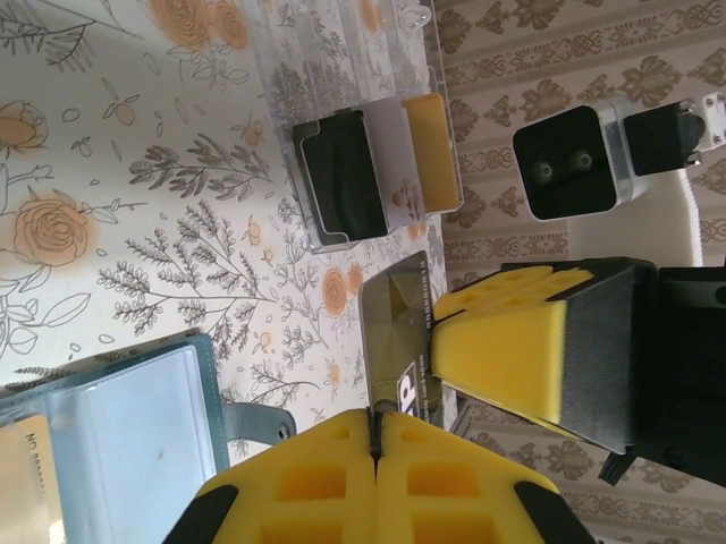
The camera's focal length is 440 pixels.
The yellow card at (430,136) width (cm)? About 2.7 centimeters.
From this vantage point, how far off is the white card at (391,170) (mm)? About 328 millimeters.
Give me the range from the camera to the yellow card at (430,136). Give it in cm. About 33.3 centimeters.
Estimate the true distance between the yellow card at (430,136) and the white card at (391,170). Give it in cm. About 4.1 centimeters.
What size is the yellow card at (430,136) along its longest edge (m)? About 0.089 meters.
